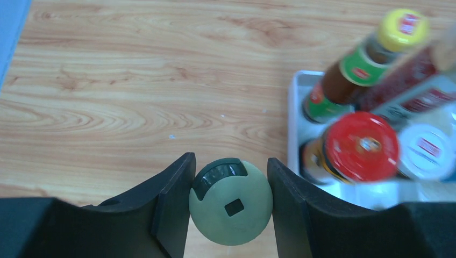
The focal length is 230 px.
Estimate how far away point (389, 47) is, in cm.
18.1
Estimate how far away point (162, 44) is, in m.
0.389
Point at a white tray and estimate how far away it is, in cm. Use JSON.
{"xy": [379, 195], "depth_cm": 32.6}
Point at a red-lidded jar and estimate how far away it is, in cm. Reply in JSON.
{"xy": [352, 155], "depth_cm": 20.3}
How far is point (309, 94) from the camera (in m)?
0.320
